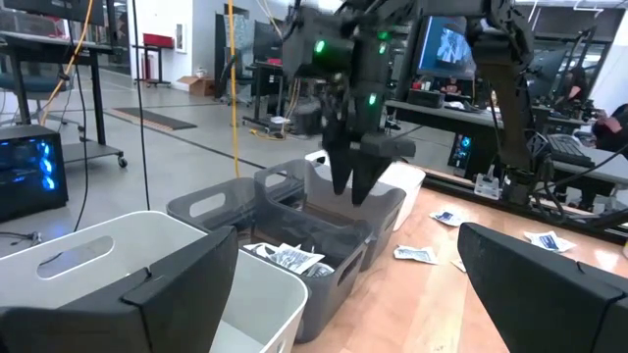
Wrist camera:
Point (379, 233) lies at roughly 37.6 cm from the camera.
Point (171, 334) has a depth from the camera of 6.8 cm.
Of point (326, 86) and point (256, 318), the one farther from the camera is point (326, 86).
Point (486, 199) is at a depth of 68.1 cm.
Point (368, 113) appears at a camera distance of 33.4 cm.
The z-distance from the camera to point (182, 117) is 407.3 cm.
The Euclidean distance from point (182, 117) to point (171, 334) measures 443.2 cm.
